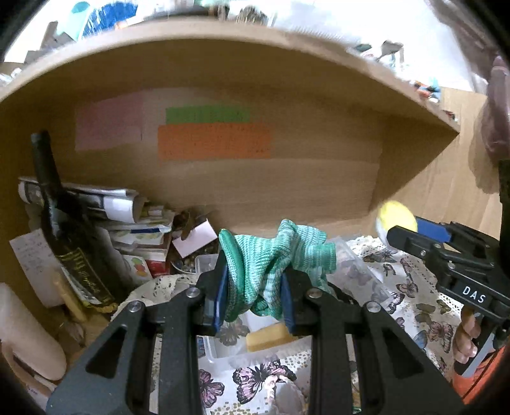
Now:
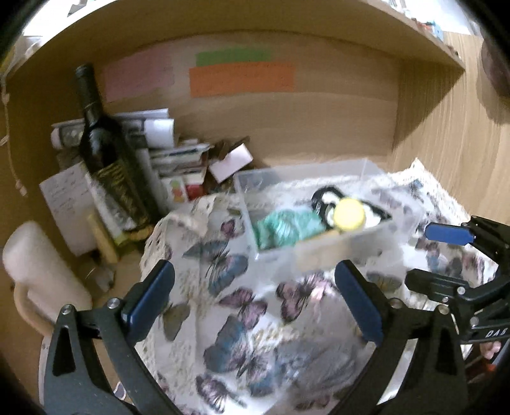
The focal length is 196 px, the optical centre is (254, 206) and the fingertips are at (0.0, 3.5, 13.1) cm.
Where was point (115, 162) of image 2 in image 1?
[74, 250]
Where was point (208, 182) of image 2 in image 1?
[171, 254]
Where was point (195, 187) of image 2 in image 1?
[157, 263]
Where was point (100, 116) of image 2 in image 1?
[59, 195]
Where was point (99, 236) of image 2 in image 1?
[67, 299]
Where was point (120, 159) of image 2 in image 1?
[79, 248]
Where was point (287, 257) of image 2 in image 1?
[241, 348]
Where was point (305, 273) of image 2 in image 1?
[261, 361]
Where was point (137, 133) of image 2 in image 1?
[97, 209]
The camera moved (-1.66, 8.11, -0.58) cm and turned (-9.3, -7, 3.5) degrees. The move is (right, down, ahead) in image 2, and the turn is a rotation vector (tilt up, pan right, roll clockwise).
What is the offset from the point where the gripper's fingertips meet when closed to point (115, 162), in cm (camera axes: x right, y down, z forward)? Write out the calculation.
Match in image 1: (74, 250)
Lens distortion: too large to triangulate
Depth by eye: about 17.6 cm
Right of the camera: about -15.7 cm
Down from the camera: about -5.0 cm
Offset = (right, down, depth) - fingertips = (-15.7, -5.0, 17.6) - (0.0, 3.5, 13.1) = (-15.7, -8.5, 4.5) cm
Would closing now pinch that exact spot? no
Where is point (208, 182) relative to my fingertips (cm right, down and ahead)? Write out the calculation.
Match in image 1: (171, 254)
Lens distortion: too large to triangulate
Depth by eye: about 33.2 cm
Right of the camera: about -8.1 cm
Down from the camera: about -4.2 cm
Offset = (right, down, depth) - fingertips = (-8.1, -4.2, 33.2) - (0.0, 3.5, 13.1) = (-8.1, -7.7, 20.1) cm
Would closing now pinch that exact spot? no
